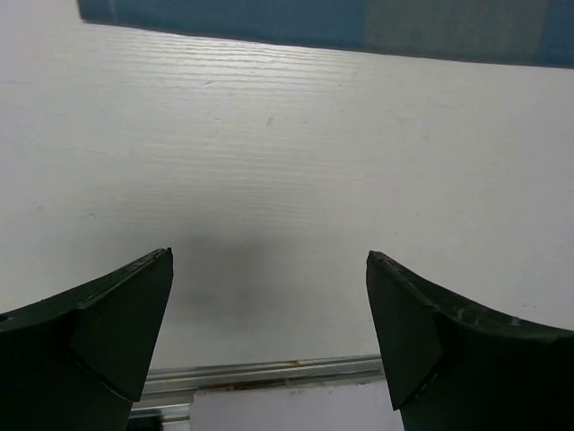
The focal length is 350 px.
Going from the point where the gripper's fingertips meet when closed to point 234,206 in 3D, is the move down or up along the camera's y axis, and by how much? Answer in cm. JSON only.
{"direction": "up", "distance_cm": 2.6}

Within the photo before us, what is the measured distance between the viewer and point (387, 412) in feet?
1.117

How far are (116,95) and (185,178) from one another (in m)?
0.069

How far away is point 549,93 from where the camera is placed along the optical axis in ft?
0.918

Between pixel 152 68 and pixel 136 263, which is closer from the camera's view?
pixel 136 263

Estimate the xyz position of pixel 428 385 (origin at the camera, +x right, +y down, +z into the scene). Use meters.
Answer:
(0.036, 0.041, 0.085)

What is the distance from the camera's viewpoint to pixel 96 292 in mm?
96

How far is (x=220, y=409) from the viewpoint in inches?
12.15

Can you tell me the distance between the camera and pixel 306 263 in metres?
0.288

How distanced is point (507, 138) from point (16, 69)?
35.8cm

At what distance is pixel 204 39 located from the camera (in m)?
0.230

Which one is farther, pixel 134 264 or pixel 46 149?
pixel 46 149

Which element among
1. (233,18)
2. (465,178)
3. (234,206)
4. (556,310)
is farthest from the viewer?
(556,310)

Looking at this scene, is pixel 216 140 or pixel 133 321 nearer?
pixel 133 321

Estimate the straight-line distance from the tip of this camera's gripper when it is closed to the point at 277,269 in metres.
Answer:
0.138

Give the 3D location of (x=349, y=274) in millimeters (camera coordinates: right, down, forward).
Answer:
(58, 47, 297)

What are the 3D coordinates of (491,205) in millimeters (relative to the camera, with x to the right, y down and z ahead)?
(181, -12, 300)

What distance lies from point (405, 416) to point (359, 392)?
9.97 inches

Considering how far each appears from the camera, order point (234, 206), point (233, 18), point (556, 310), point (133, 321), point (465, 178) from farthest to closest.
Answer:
point (556, 310)
point (465, 178)
point (234, 206)
point (233, 18)
point (133, 321)

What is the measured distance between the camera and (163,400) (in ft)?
0.994

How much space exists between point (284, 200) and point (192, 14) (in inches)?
5.46

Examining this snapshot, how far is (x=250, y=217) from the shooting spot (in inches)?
10.60

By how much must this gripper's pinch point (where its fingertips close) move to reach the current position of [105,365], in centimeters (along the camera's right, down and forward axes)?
(-4.2, 2.3, -5.4)

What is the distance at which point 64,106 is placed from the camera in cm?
22.8

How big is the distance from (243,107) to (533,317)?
1.119 feet

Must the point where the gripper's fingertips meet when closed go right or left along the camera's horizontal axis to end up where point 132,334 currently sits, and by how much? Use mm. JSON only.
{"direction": "left", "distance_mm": 42}

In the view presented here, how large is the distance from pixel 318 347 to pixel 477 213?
7.10 inches
